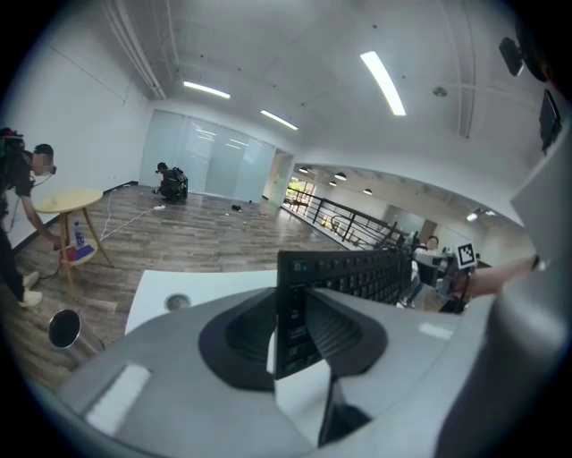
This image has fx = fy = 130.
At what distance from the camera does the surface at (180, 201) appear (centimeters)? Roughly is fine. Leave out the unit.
257
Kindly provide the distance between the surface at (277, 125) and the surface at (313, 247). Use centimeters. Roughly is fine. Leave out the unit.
405
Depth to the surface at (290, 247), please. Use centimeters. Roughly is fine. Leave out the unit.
230
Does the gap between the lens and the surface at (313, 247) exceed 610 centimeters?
no
